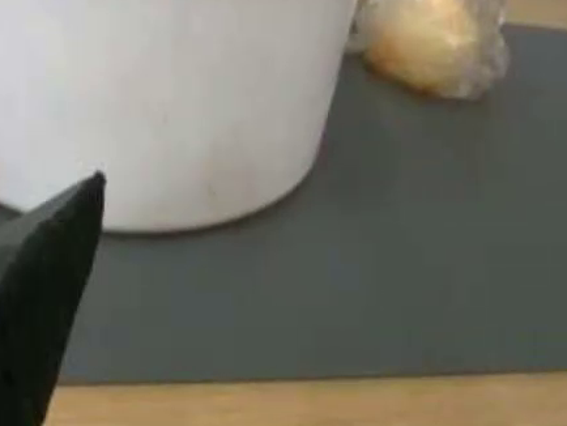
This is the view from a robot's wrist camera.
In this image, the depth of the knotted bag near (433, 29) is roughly 394 millimetres.
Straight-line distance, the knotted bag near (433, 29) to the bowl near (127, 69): 236 millimetres.
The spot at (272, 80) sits 241 millimetres from the camera.
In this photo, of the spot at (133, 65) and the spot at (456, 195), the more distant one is the spot at (456, 195).
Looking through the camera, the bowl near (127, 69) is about 216 millimetres away.
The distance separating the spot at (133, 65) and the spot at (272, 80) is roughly 53 millimetres.
